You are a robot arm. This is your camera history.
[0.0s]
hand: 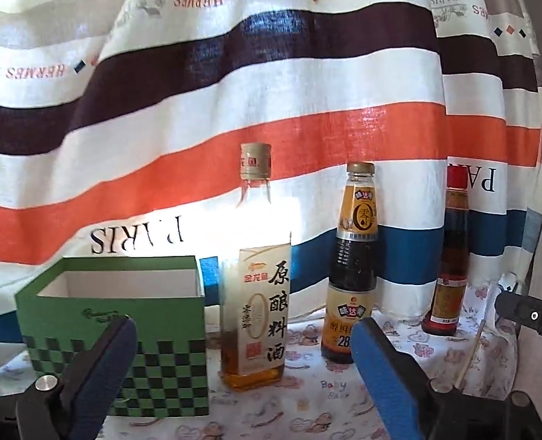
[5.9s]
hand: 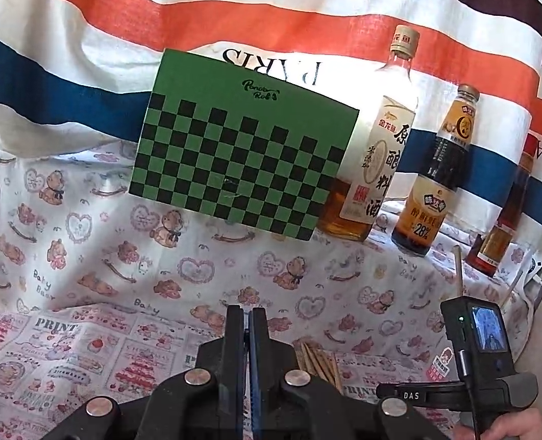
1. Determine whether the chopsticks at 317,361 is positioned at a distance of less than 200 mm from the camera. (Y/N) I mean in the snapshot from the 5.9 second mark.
N.
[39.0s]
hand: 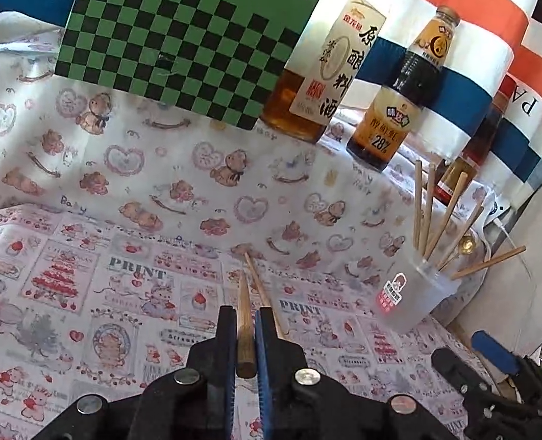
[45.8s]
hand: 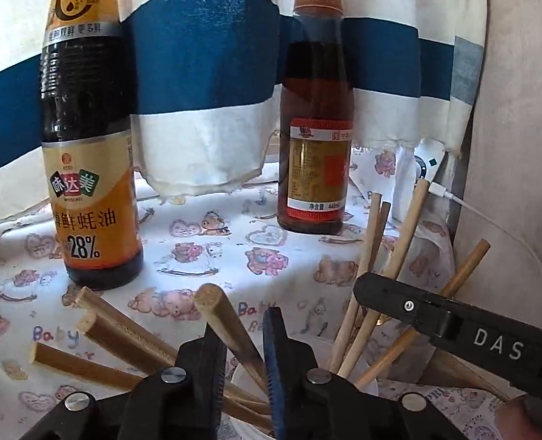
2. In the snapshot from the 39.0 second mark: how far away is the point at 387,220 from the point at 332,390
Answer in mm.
339
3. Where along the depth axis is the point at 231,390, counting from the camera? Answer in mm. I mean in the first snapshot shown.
297
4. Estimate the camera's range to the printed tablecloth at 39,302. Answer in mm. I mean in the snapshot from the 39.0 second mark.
178
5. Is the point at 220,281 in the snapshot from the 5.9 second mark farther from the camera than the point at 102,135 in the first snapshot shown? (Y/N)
Y.
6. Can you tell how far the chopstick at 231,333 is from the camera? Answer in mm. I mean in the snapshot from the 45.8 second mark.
98
